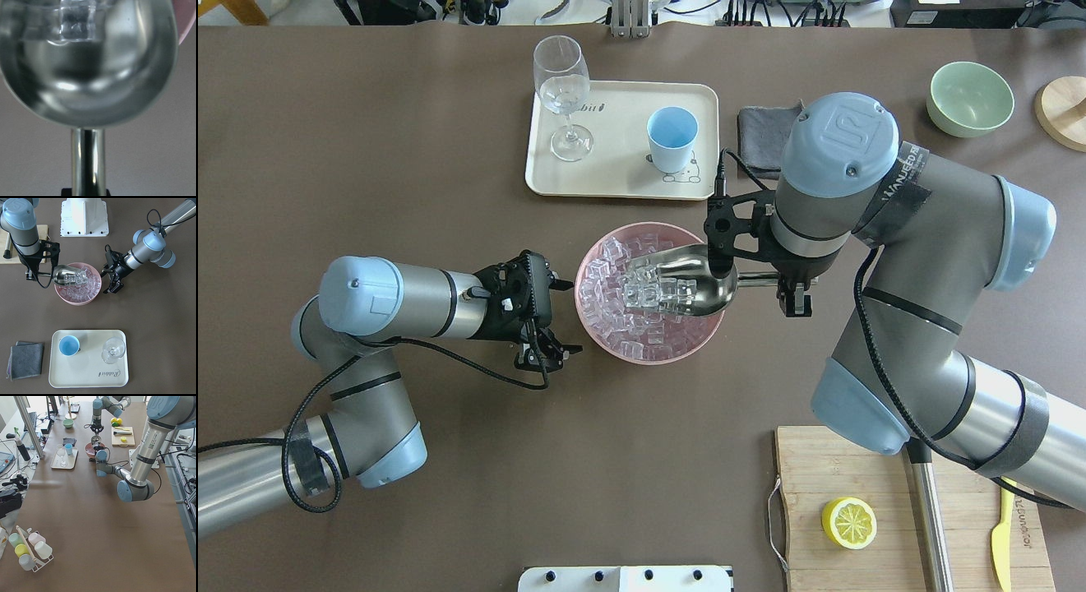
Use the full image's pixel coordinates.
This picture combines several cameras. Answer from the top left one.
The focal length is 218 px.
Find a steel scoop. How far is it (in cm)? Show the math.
Pixel: (84, 50)
Edges: (6, 83), (165, 83)
Apparent span = 165 - 6 = 159 px
Physical span ≈ 9.9 cm
Depth = focal length * physical span / apparent span = 218 * 9.9 / 159 = 13.6 cm
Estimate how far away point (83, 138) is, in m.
0.098
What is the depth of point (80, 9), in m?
0.135
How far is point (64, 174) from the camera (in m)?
0.284
